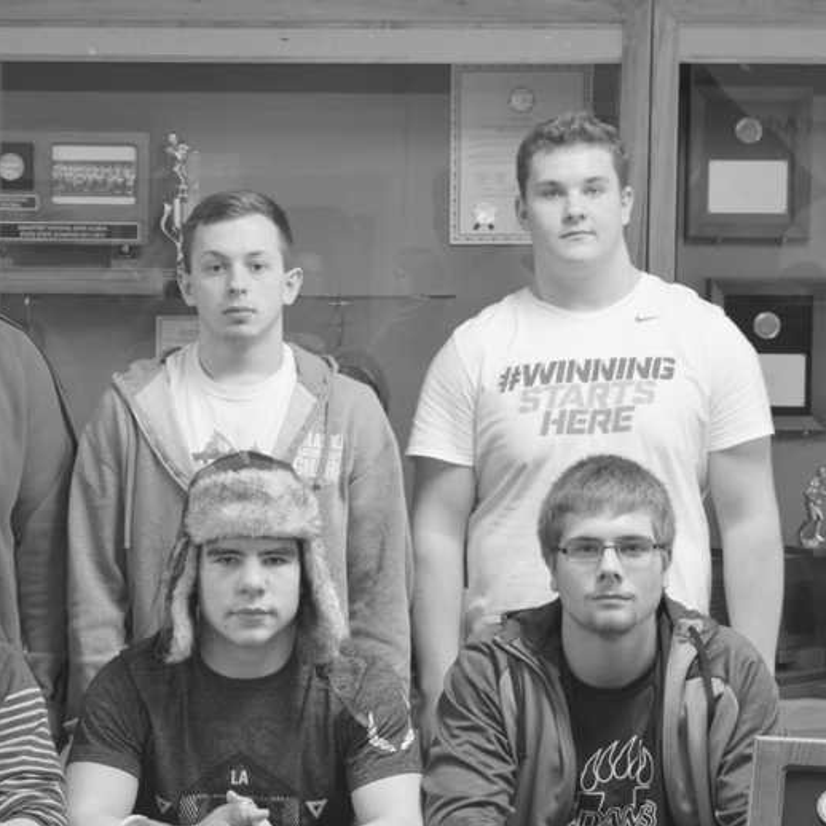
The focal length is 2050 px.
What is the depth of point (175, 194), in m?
4.832
